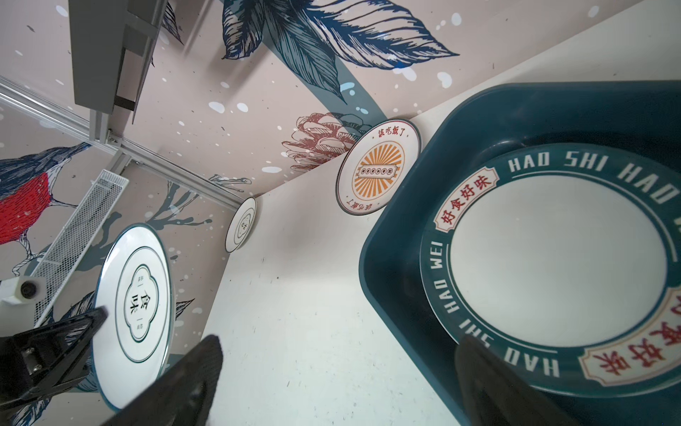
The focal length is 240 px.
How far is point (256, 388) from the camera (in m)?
0.425
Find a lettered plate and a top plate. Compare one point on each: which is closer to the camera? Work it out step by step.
Lettered plate: at (552, 240), depth ~ 18.7 cm
Top plate: at (381, 157), depth ~ 42.9 cm
Comparison: 18.7 < 42.9
Answer: lettered plate
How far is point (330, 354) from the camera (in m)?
0.343
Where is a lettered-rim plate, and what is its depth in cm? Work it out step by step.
Pixel: (611, 167)
Opposite edges: (550, 144), (550, 392)
Apparent size = 392 - 144 = 248 px
True size ~ 17.6 cm
Distance from the camera = focal length * true size / apparent size = 240 * 17.6 / 248 = 17.0 cm
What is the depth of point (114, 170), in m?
0.633
